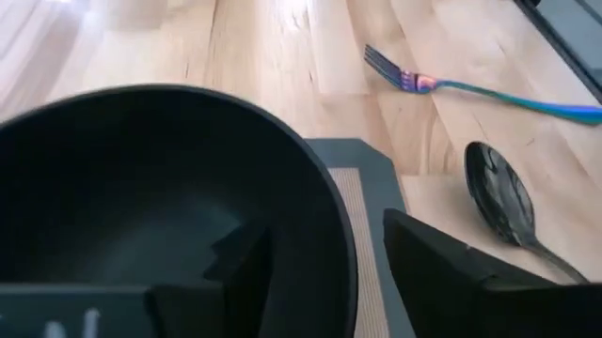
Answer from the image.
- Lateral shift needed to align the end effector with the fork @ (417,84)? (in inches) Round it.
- I'd say 3 in to the right.
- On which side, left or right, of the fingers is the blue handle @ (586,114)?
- Looks like right.
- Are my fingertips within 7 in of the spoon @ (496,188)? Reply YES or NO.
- YES.
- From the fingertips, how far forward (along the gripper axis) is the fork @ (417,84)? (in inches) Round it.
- Around 7 in to go.
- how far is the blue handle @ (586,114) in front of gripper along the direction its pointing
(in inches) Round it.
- 6 in more.
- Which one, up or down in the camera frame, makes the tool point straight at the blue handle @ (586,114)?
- It's up.
